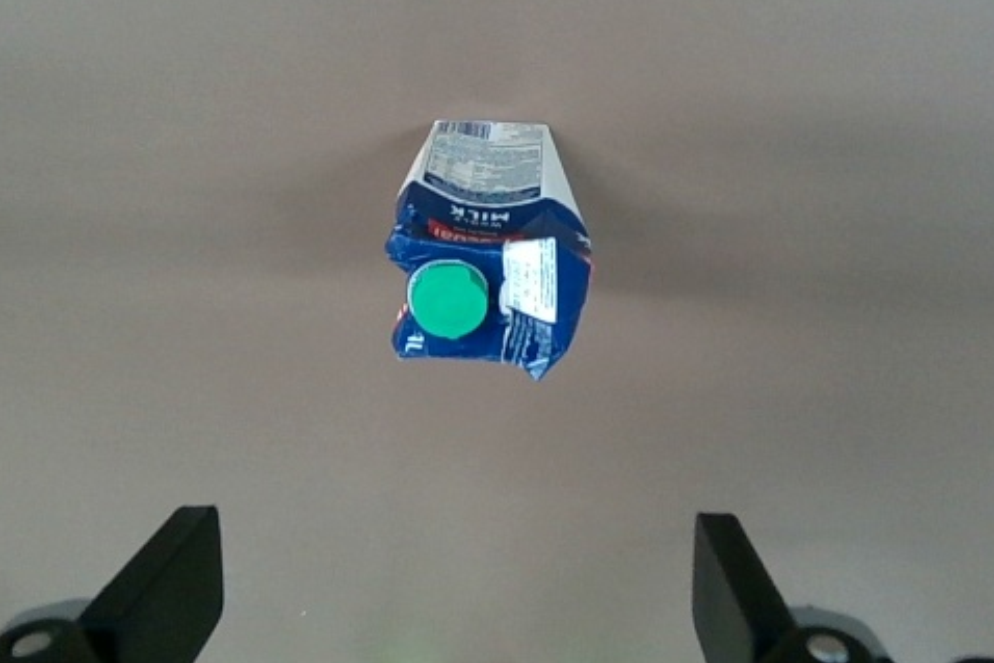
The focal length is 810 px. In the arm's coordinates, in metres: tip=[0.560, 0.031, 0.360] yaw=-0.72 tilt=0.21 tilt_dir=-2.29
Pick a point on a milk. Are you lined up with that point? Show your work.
Milk: at (483, 269)
Spot straight below the gripper: (487, 252)
Gap right in the image: about -0.001 m
Gap up in the image: about -0.008 m
Image right, in the arm's axes = (cos(yaw), sin(yaw)) = (cos(-0.72), sin(-0.72)) = (0.752, -0.659)
Image up, in the arm's axes = (-sin(yaw), cos(yaw)) = (0.659, 0.752)
Move = gap right * image right + gap up * image up = -0.001 * (0.752, -0.659) + (-0.008) * (0.659, 0.752) = (-0.006, -0.005) m
Goal = tip + move = (0.560, 0.031) + (-0.006, -0.005) = (0.554, 0.026) m
Length of the move = sqrt((-0.006)^2 + (-0.005)^2) = 0.008 m
Lined up (within 0.02 m)? 0.008 < 0.02, so yes
